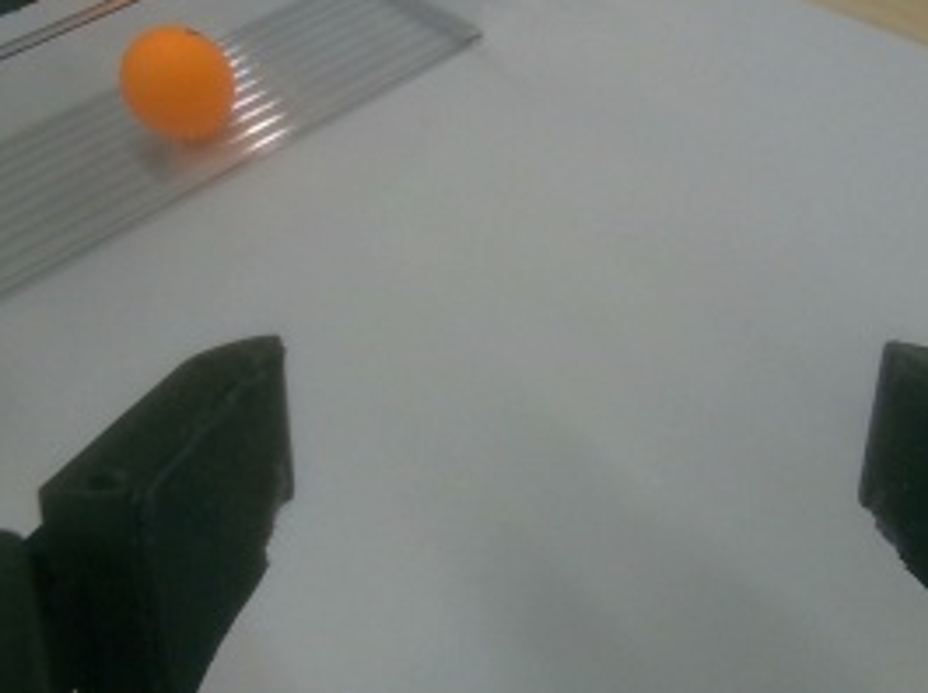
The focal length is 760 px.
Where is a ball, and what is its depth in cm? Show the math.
Position in the image: (176, 78)
Edge pixels: (176, 26), (176, 141)
Size in pixels = 141 - 26 = 115 px
Physical size ≈ 4.1 cm
Distance = focal length * physical size / size in pixels = 760 * 4.1 / 115 = 27.1 cm
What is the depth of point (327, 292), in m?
0.245
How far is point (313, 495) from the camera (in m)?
0.200
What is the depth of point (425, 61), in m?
0.320
